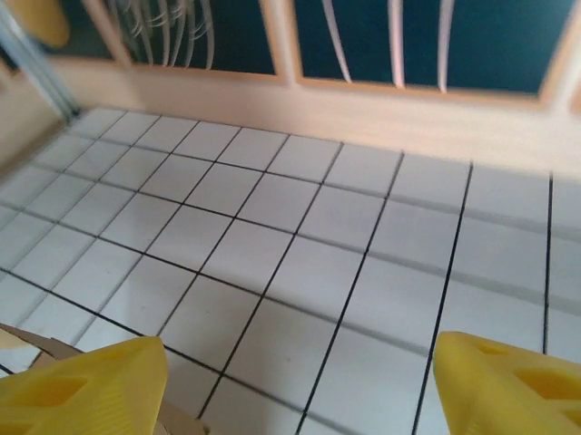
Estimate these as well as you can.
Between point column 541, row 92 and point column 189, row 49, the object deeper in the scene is point column 189, row 49.
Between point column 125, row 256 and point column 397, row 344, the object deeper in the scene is point column 125, row 256.
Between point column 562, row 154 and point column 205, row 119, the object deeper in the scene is point column 205, row 119.
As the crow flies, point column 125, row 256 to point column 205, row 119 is 31.8 cm.
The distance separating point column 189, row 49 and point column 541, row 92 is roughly 50.7 cm.
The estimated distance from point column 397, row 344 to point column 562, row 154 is 33.1 cm.
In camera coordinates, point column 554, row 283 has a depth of 39.3 cm.
